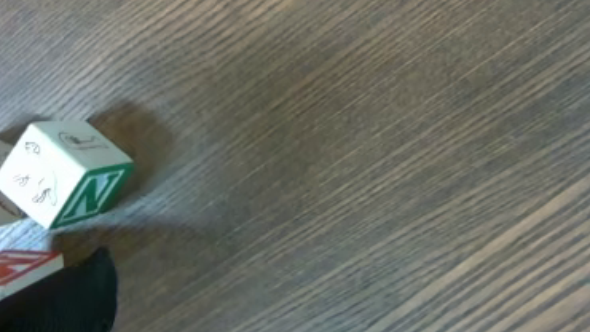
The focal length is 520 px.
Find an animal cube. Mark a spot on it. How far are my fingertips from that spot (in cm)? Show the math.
Where the fingertips would meet: pixel (363, 283), depth ≈ 9.5 cm
Animal cube: pixel (62, 173), depth ≈ 18.9 cm
Forward = object depth - fingertip depth = 18.9 - 9.5 = 9.4 cm
Right of the fingertips ≈ -11.1 cm
Down from the fingertips ≈ -0.5 cm
Total distance = sqrt(forward^2 + right^2 + down^2) = sqrt(9.4^2 + (-11.1)^2 + (-0.5)^2) = 14.6 cm
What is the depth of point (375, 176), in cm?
20.0
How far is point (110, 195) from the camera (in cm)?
21.7
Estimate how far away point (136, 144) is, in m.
0.217
